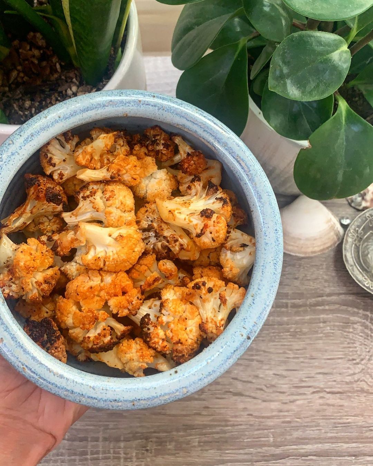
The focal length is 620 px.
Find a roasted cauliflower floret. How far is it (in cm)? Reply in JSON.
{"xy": [102, 246], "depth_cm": 37.1}
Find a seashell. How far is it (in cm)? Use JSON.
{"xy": [309, 227], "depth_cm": 49.7}
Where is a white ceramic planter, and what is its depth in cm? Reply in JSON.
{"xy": [271, 151], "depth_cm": 43.7}
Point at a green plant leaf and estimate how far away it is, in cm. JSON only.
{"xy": [220, 85], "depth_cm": 40.3}
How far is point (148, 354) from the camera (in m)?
0.361
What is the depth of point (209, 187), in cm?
38.2
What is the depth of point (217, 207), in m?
0.374
